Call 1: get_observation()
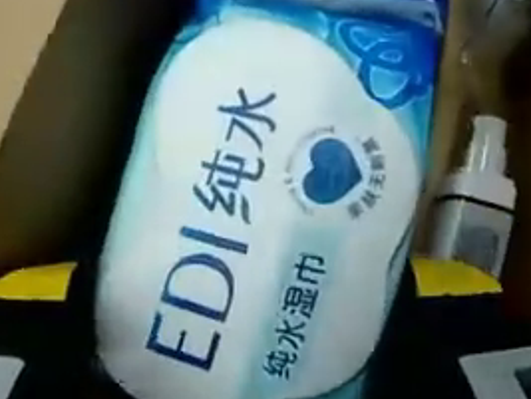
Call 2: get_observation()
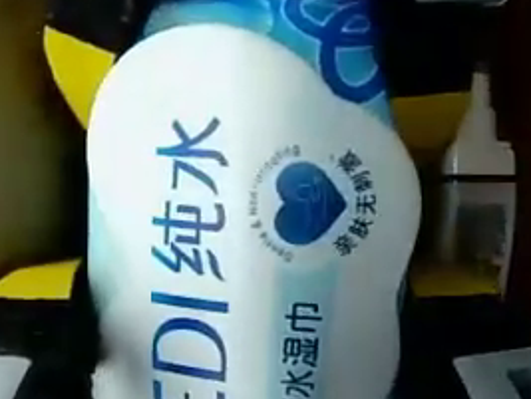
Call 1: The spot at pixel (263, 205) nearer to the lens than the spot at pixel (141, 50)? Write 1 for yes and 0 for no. 1
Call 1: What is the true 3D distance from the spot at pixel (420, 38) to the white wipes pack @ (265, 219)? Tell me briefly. About 7.8cm.
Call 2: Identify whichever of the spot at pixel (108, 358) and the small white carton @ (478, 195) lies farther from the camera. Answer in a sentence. The small white carton @ (478, 195) lies farther out.
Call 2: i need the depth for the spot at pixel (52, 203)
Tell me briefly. Depth: 10.9cm.
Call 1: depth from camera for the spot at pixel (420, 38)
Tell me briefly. Maybe 12.4cm.
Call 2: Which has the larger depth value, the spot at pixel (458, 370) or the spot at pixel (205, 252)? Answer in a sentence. I think the spot at pixel (205, 252).
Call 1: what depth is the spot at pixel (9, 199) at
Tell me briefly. Somewhere near 8.8cm.
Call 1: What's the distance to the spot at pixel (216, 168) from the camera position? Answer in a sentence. It's roughly 10.5cm from the lens.
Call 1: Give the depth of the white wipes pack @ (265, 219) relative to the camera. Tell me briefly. 10.3cm or so.
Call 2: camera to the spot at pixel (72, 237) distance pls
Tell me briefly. Roughly 12.0cm from the viewpoint.
